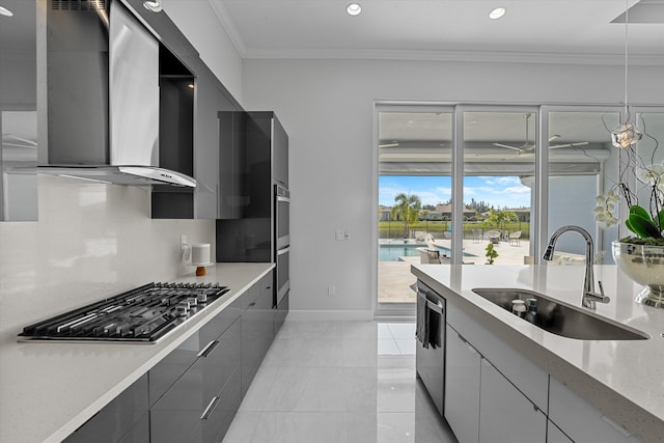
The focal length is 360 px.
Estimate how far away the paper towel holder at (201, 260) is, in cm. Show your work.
Opposite edges: (200, 243), (202, 276)
Actual size ≈ 24.3 cm
Size in the image = sqrt((202 - 200)^2 + (276 - 243)^2) = 33 px
Distance = focal length * actual size / size in the image = 360 * 24.3 / 33 = 265.1 cm
